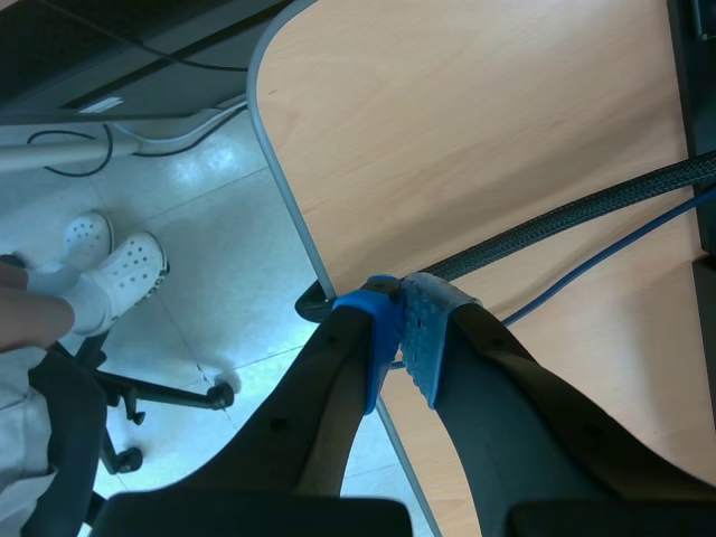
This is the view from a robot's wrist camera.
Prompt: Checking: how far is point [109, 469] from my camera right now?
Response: 117.6cm.

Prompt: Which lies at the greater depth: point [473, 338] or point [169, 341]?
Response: Point [169, 341].

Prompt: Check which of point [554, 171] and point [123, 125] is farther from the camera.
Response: Point [123, 125].

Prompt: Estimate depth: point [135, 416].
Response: 95.9cm.

